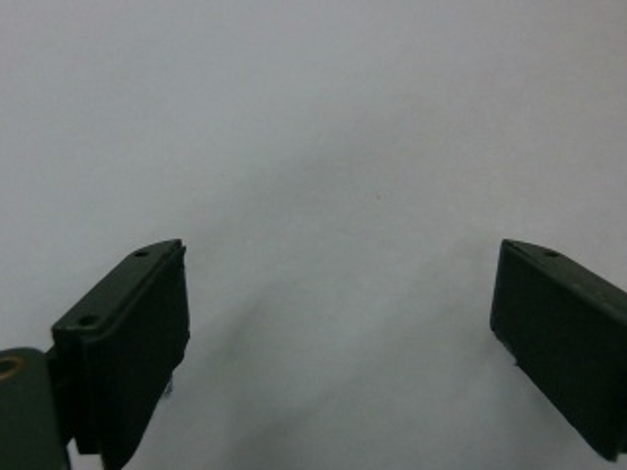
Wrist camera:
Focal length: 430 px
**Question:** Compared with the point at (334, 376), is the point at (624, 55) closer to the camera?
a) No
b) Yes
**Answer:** a

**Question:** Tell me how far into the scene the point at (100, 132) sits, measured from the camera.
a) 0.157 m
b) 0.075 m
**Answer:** a

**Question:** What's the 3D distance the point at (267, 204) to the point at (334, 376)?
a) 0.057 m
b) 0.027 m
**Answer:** a

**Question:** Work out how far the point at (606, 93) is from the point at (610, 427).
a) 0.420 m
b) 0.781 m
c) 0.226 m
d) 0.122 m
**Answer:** d

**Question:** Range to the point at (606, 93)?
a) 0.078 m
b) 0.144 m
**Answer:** b

